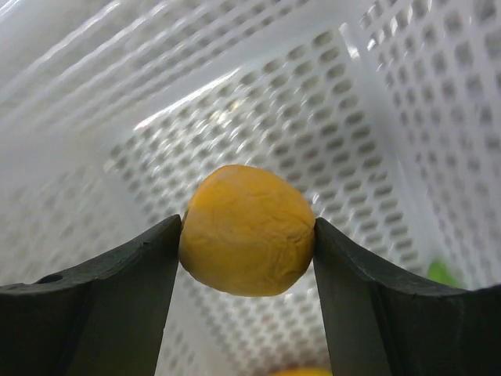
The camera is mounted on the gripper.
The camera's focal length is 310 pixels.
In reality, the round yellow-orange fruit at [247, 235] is 2 in wide.
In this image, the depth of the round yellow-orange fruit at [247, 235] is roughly 5 in.
